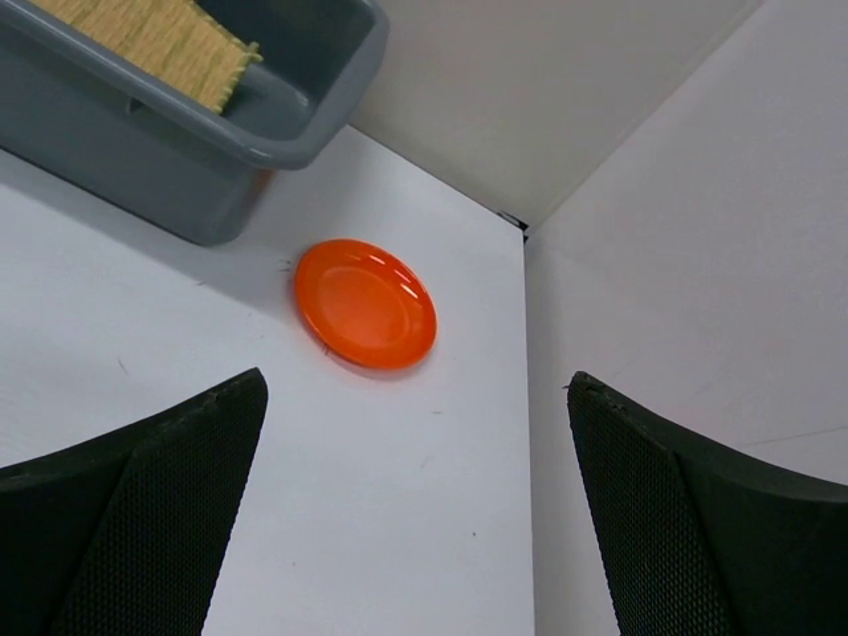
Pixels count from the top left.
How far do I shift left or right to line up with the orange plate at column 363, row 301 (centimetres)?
I'd say 7cm to the left.

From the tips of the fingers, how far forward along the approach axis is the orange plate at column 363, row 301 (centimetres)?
That'd be 26cm.

